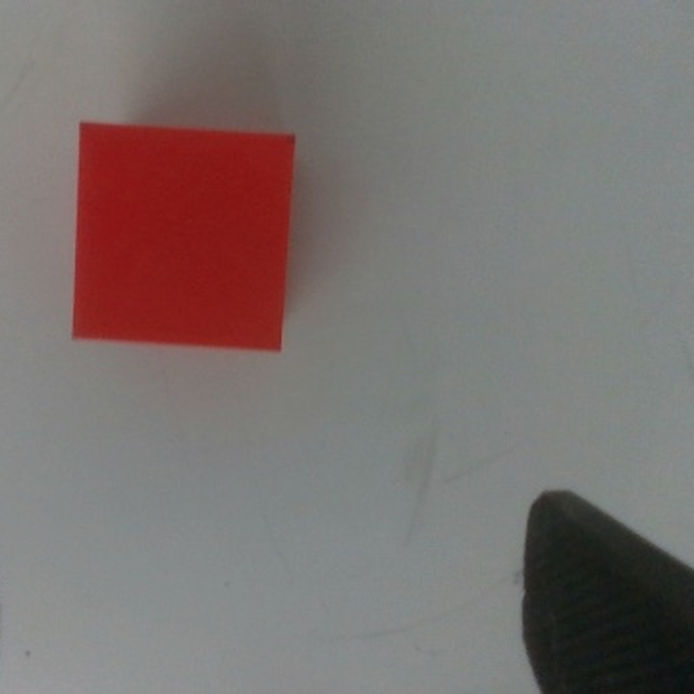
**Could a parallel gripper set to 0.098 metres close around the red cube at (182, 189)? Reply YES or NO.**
YES

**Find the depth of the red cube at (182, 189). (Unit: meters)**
0.193

